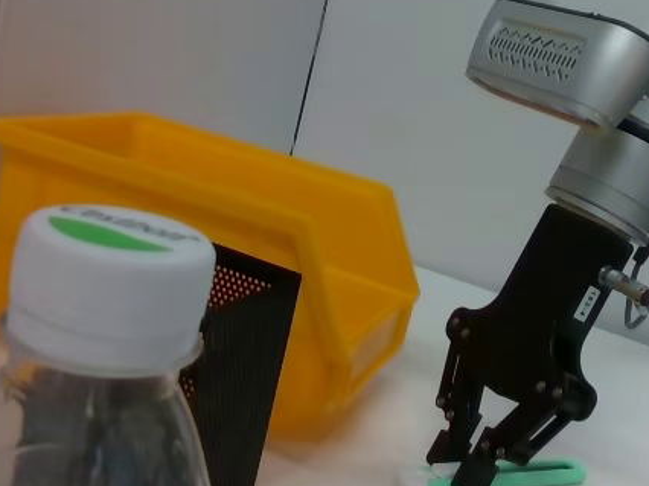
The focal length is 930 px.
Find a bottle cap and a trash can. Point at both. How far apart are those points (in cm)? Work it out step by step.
Bottle cap: pixel (113, 265), depth: about 14.1 cm
Trash can: pixel (191, 203), depth: about 45.6 cm
Difference in the image plane: about 6.1 cm
Depth difference = 45.6 - 14.1 = 31.5 cm
Total distance = sqrt(difference in the image plane^2 + depth difference^2) = sqrt(6.1^2 + 31.5^2) = 32.1 cm
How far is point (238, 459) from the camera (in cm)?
37.8
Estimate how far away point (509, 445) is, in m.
0.445
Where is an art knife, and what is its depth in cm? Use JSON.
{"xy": [530, 474], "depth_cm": 48.9}
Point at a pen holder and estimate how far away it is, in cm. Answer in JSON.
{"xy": [244, 372], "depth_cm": 36.0}
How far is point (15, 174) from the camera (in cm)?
48.6
